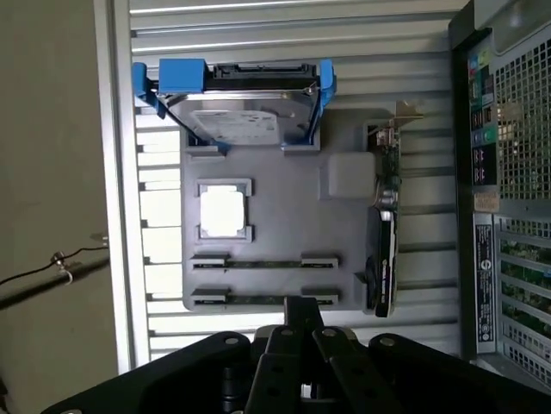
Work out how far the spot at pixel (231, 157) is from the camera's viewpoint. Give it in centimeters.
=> Roughly 34.8 cm.
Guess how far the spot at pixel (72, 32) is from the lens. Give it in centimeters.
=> Roughly 121.8 cm.
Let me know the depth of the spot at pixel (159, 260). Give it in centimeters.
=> Roughly 36.5 cm.
